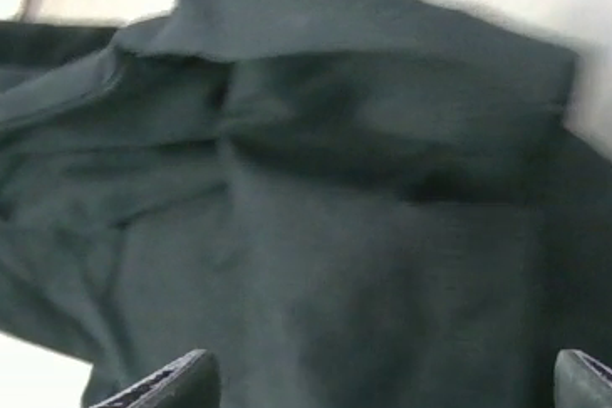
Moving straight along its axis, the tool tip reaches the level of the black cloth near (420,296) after 0.8 inches.
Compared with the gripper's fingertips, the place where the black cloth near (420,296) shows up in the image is higher.
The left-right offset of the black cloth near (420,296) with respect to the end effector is 0.3 inches to the right.
